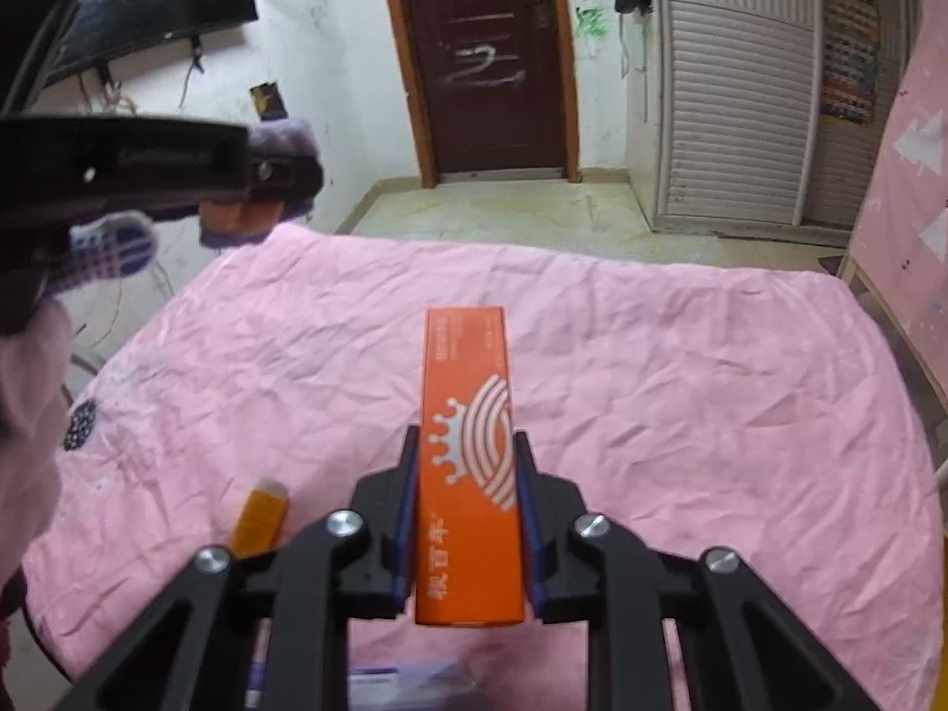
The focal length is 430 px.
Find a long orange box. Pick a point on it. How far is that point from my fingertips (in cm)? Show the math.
Where the fingertips would meet: pixel (467, 461), depth ~ 12.9 cm
Long orange box: pixel (471, 572), depth ~ 8.8 cm
Ahead = object depth - fingertip depth = 8.8 - 12.9 = -4.1 cm
Right of the fingertips ~ 0.0 cm
Down from the fingertips ~ 1.6 cm
Straight-line distance = sqrt(ahead**2 + right**2 + down**2) = sqrt((-4.1)**2 + 0.0**2 + 1.6**2) = 4.4 cm
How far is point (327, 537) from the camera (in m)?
0.074
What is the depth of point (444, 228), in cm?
200.3
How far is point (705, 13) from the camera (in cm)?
106.5
